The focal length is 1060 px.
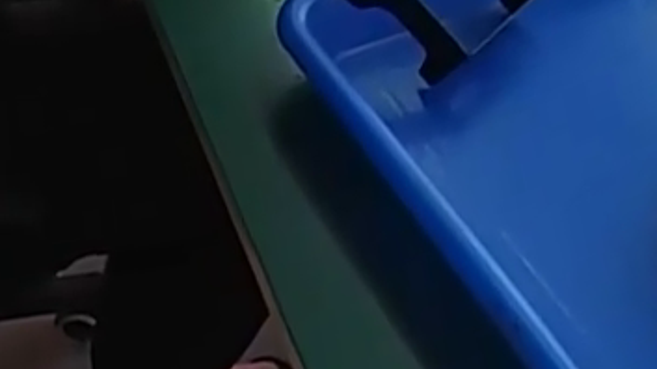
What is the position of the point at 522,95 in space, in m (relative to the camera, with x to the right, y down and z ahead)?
(0.074, -0.034, 0.407)

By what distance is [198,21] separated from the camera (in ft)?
2.557

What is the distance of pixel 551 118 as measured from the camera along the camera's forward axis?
399mm

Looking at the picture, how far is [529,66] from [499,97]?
1.9cm

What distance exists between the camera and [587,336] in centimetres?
31.7

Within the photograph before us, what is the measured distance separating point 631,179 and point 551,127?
0.038 meters

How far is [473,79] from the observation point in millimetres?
410

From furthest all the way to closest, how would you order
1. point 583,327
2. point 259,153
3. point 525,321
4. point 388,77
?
point 388,77
point 259,153
point 583,327
point 525,321

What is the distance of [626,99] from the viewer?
0.399m

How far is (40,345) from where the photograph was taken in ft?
3.967

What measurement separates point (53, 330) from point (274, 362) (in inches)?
10.22

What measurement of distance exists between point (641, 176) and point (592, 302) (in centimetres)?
6.5

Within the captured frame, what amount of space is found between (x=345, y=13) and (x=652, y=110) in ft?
0.394

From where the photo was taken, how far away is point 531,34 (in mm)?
423

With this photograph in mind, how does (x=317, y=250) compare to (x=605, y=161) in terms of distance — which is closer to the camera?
(x=317, y=250)

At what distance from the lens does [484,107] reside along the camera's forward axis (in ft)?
1.330

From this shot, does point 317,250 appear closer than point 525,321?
No

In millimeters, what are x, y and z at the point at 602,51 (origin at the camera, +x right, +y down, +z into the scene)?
(107, -52, 416)

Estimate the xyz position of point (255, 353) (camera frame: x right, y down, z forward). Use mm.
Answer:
(-78, 181, 1142)

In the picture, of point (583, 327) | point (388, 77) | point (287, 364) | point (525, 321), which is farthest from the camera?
point (287, 364)

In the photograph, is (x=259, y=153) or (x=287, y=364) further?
(x=287, y=364)

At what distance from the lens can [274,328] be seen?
1.147 m
